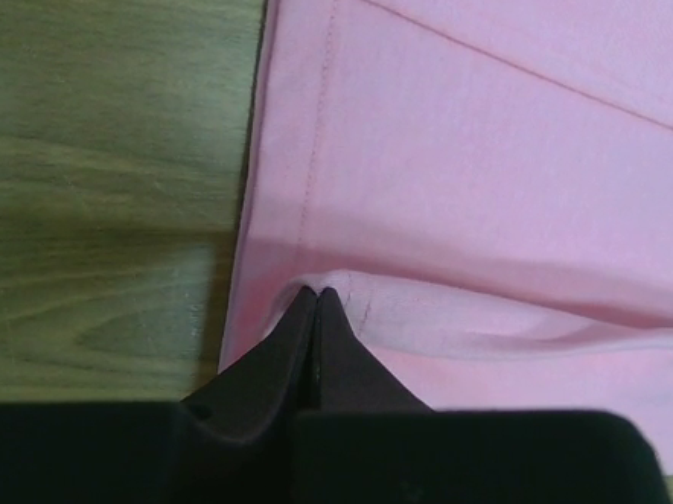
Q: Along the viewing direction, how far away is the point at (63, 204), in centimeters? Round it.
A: about 15 cm
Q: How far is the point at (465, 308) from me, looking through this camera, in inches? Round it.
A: about 8 in
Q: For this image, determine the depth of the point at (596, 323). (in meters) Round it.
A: about 0.25 m
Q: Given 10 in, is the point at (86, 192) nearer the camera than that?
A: yes
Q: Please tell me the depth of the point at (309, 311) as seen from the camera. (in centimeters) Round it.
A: about 12 cm
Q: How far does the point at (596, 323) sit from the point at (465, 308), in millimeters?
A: about 75 mm
